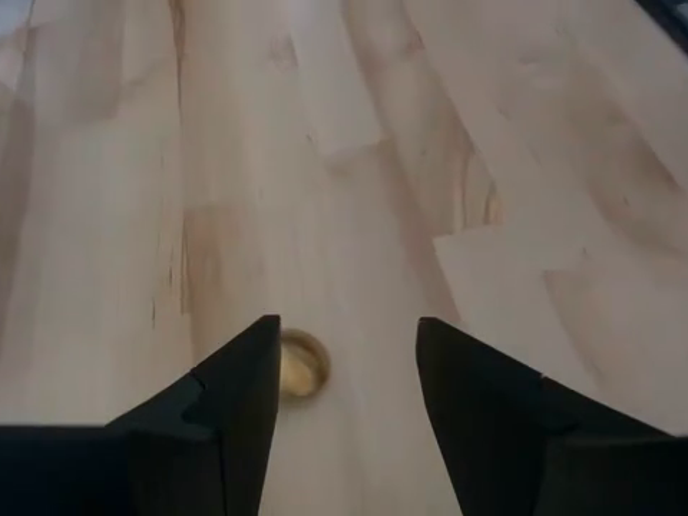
Check whether the distance from the camera to the spot at pixel (118, 96) is below 80 centimeters. Yes
Check whether the distance from the camera to the spot at pixel (350, 205) is below 20 centimeters. No
Check whether the distance from the camera to the spot at pixel (36, 357) is below 20 centimeters. No
Check whether the distance from the camera to the spot at pixel (552, 323) is below 10 centimeters. No
